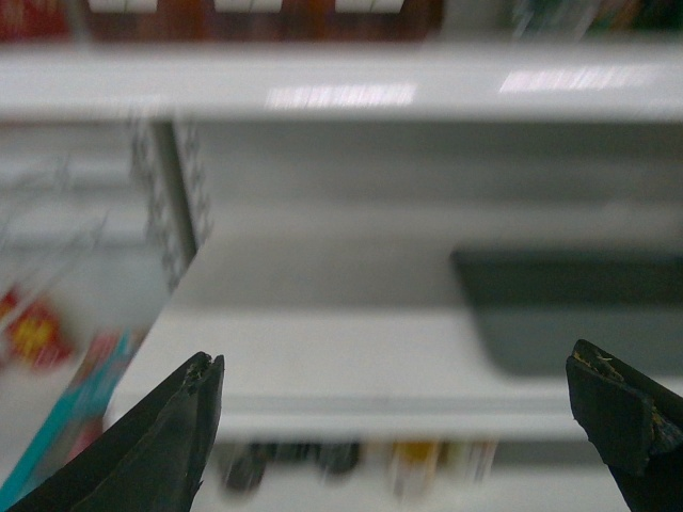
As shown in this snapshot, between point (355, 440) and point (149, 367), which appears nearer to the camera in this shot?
point (149, 367)

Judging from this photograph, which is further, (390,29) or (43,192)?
(43,192)

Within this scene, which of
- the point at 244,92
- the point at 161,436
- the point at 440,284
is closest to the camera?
the point at 161,436

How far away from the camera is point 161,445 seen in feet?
0.248

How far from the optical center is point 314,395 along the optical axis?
40.3cm

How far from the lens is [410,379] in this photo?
418 millimetres

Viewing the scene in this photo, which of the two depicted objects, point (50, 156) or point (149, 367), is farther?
point (50, 156)

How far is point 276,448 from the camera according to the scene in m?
0.625

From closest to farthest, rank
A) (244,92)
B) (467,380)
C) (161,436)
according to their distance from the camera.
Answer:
(161,436)
(244,92)
(467,380)

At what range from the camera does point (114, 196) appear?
0.629 m

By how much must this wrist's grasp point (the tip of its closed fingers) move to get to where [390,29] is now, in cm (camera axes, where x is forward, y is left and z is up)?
(17.1, -1.4, 17.1)

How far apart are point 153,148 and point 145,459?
62.3cm

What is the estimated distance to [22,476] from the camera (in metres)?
0.546

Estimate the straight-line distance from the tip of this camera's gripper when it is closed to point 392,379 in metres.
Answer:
0.332

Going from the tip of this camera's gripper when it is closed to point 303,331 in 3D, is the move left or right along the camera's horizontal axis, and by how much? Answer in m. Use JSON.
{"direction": "left", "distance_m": 0.065}

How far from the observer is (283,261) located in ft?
1.986

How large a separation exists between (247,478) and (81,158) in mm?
497

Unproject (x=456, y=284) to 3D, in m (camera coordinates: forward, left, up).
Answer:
(0.555, -0.133, -0.027)

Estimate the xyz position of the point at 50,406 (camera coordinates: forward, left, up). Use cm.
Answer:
(66.6, 47.7, -22.7)

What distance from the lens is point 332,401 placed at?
0.398 metres

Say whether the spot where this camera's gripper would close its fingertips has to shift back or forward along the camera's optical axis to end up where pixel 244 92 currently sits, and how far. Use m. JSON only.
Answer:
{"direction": "forward", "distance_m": 0.139}

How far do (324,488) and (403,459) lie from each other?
140 mm

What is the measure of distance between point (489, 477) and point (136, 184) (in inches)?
26.48

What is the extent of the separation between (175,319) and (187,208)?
23.9cm

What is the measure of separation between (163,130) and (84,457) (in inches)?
24.47

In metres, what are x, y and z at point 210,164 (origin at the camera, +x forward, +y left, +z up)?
(0.619, 0.207, 0.143)

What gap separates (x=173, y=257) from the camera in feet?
2.293
